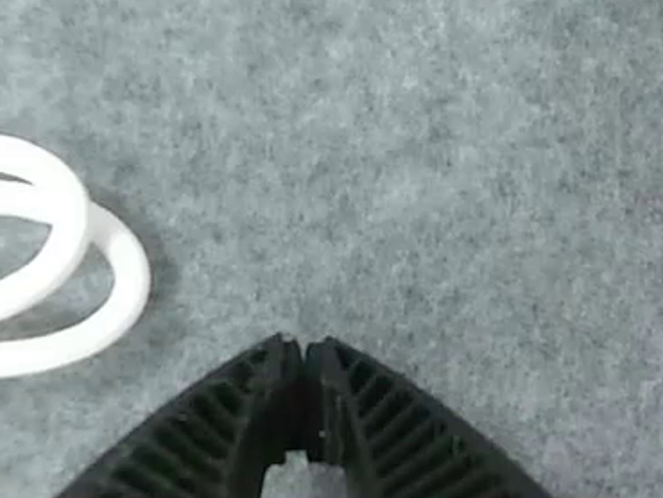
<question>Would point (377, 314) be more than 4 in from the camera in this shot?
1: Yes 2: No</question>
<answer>1</answer>
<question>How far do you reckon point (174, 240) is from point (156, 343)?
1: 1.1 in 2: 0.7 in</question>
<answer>2</answer>
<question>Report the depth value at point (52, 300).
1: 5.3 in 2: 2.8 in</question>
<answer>1</answer>
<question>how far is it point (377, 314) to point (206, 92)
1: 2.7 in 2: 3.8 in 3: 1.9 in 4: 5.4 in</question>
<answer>3</answer>
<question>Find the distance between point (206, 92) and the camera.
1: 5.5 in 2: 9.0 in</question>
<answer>1</answer>
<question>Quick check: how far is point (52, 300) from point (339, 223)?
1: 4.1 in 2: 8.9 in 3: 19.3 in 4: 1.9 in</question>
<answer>4</answer>
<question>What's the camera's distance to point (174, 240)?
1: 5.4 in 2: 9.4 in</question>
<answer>1</answer>
